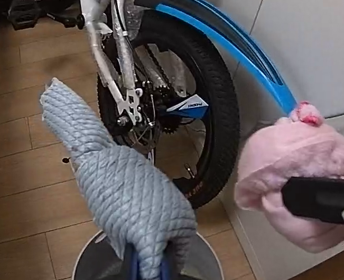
### Checking: how far is the spot at column 343, row 89 from my camera right now?
15.5in

### I'm checking: the grey quilted cloth at column 126, row 190 further than 8in from the camera? Yes or no?
no

### closer to camera: the white round trash bin at column 211, row 258 or the spot at column 166, row 63?
the white round trash bin at column 211, row 258

### Tell me the depth offset from the spot at column 128, row 18 to the spot at column 147, row 47.
4.7in

